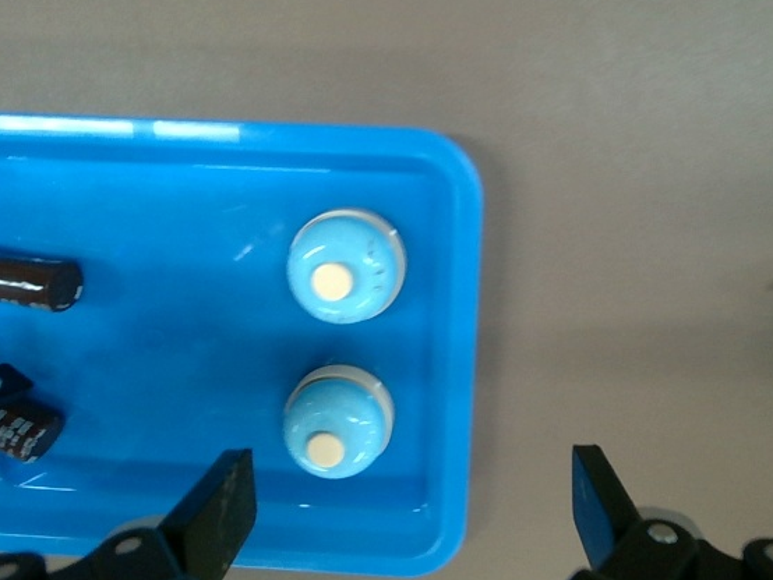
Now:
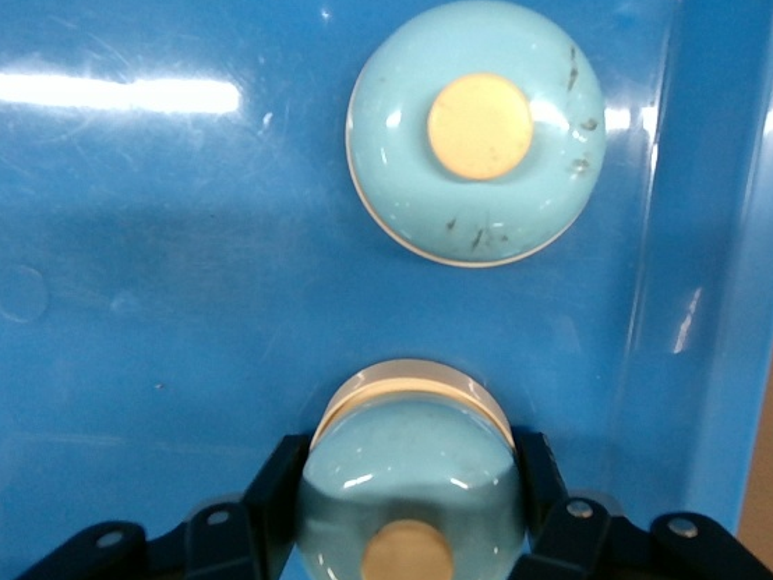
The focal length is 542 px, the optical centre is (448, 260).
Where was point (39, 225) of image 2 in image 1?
[159, 309]
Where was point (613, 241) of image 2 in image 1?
[421, 302]
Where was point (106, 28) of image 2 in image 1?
[181, 221]
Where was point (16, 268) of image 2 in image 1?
[150, 329]
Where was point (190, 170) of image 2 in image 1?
[224, 281]
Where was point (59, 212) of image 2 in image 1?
[167, 303]
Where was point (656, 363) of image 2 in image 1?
[440, 358]
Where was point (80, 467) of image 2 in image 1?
[187, 417]
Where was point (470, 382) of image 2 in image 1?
[361, 370]
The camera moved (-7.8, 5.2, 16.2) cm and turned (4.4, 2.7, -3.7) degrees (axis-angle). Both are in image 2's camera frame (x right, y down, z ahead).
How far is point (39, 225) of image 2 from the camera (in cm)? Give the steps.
Same point in image 1: (159, 309)
Lens distortion: small
Without the rotation = (159, 309) rotated by (-4.4, -2.7, 3.7) degrees = (119, 333)
Parallax in y = 333 − 225 = 108 px
Pixels from centre = 333 − 260 = 73 px
Depth = (focal length × move down − pixels from centre × move ahead) ÷ parallax = (542 × 5.2 − 73 × 16.2) ÷ 108 = (2818.4 − 1182.6) ÷ 108 = 1635.8 ÷ 108 = 15.1 cm
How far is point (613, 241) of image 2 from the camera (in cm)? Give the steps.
Same point in image 1: (421, 302)
Lens distortion: small
Without the rotation = (421, 302) rotated by (-4.4, -2.7, 3.7) degrees = (391, 342)
Parallax in x = 391 − 613 = -222 px
Pixels from centre = 391 − 448 = -57 px
Depth = (focal length × move right − pixels from centre × move ahead) ÷ parallax = (542 × (-7.8) − (-57) × 16.2) ÷ (-222) = (-4227.6 − (-923.4)) ÷ (-222) = -3304.2 ÷ (-222) = 14.9 cm
